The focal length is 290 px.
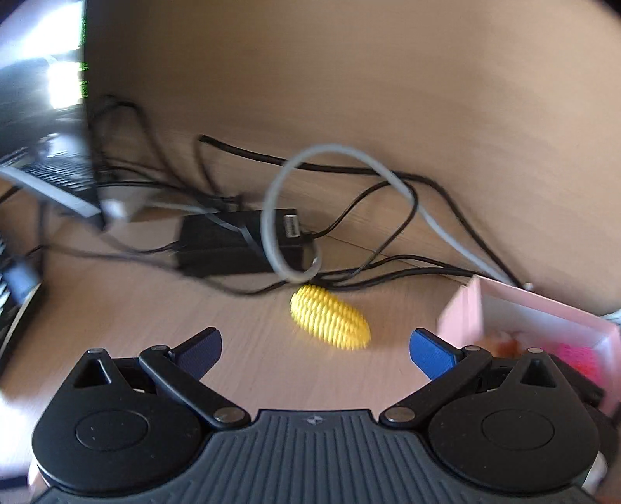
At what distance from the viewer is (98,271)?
234 mm

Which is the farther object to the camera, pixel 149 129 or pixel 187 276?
pixel 149 129

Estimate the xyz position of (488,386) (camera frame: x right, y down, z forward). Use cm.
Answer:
(5.6, 4.0, 7.5)

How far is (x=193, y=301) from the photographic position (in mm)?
227

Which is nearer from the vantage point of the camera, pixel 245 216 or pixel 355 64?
pixel 355 64

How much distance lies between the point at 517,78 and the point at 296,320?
0.785 ft

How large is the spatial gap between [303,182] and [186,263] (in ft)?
0.414

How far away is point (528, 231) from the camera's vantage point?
0.650 ft

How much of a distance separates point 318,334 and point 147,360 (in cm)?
14.8

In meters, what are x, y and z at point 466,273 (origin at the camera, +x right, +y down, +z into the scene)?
(0.139, 0.009, 0.243)

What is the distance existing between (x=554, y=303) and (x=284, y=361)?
216 millimetres

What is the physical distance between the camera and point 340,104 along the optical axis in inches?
7.71

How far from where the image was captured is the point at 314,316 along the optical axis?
20.7cm

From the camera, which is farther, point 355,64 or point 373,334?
point 373,334

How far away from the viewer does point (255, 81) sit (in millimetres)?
203

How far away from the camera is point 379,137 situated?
0.666 ft

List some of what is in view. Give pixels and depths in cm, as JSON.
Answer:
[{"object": "yellow toy corn", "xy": [330, 318], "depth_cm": 20.5}, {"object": "pink box", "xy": [540, 322], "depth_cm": 18.1}]

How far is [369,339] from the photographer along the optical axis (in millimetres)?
209
